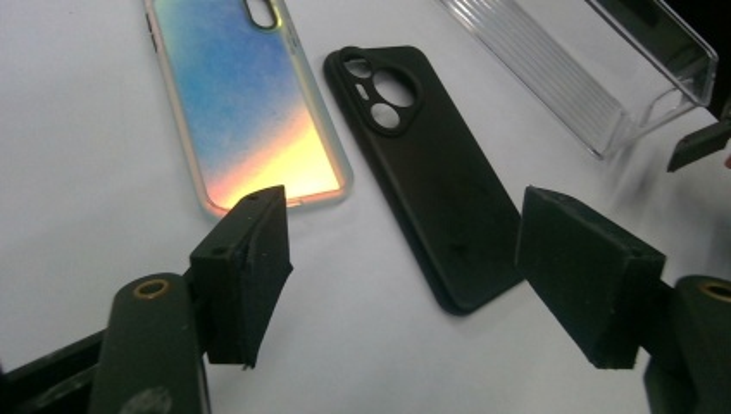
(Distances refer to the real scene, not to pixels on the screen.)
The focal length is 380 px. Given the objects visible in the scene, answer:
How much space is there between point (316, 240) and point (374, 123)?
73 mm

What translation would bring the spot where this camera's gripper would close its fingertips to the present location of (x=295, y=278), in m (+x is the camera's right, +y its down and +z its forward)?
(-0.041, 0.030, 0.054)

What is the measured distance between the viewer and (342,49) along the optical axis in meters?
0.219

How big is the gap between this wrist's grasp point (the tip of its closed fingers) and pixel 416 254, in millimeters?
85

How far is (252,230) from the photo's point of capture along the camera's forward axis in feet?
0.265

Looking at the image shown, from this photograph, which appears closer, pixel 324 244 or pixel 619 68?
pixel 324 244

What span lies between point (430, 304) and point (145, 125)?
6.22 inches

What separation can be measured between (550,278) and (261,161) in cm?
13.9

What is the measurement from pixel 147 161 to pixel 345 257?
9.8cm

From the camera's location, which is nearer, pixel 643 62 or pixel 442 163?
pixel 442 163

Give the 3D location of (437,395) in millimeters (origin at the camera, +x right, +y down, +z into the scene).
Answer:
(32, 85, 169)

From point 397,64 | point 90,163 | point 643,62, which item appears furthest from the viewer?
point 643,62

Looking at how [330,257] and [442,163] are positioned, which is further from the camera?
[442,163]

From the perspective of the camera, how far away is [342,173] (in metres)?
0.197

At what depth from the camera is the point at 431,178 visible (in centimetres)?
20.7

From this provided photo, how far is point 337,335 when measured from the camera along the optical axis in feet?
0.535

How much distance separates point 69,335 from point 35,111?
9.3 cm

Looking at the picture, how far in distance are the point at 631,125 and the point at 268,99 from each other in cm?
32.8

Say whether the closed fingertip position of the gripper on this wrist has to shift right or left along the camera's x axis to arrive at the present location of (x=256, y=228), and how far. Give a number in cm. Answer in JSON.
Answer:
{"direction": "left", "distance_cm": 3.4}

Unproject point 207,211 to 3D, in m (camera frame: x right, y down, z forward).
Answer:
(-0.069, 0.002, 0.163)

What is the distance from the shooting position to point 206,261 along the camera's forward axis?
6.9 centimetres

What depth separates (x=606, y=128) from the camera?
316 mm

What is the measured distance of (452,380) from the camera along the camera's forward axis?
17.5 cm

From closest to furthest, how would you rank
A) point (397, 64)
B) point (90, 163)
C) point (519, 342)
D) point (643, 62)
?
1. point (90, 163)
2. point (519, 342)
3. point (397, 64)
4. point (643, 62)

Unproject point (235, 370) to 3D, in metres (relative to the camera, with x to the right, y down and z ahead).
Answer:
(-0.050, 0.062, 0.143)

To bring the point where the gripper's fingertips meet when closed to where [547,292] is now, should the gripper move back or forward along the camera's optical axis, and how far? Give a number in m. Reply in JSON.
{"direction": "back", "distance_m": 0.019}

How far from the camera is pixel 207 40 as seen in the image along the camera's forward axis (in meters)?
0.199
